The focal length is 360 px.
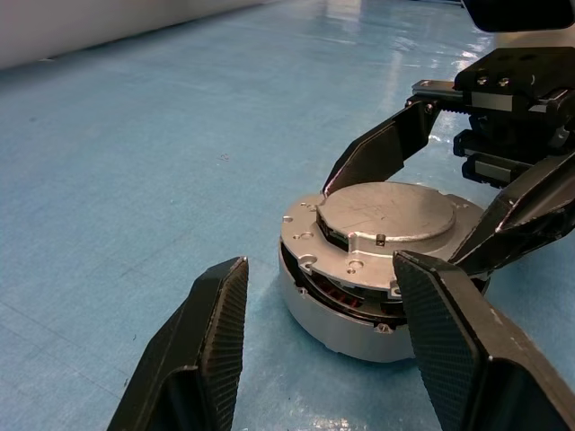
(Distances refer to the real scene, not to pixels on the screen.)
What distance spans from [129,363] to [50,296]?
0.058 meters

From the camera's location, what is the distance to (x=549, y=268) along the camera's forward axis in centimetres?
18.7

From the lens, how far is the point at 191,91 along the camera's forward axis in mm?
382

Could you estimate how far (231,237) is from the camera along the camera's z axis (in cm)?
20.5

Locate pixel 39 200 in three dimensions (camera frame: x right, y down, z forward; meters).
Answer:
(-0.162, -0.012, 0.227)

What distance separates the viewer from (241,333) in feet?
0.299

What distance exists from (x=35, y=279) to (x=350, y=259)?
0.156m

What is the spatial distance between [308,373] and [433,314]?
0.080m

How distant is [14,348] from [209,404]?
0.131 meters

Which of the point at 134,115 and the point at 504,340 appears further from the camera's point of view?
the point at 134,115

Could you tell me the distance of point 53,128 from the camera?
1.015 feet

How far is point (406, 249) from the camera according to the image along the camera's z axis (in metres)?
0.131

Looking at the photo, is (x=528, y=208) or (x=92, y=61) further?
(x=92, y=61)

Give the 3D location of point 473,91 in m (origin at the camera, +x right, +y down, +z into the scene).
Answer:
(0.080, -0.056, 0.154)

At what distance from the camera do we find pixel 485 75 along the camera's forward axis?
0.149 metres

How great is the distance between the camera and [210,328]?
2.84 inches

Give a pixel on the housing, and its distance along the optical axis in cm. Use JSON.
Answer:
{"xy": [346, 326], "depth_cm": 13.0}

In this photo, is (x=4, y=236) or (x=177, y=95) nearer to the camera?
(x=4, y=236)
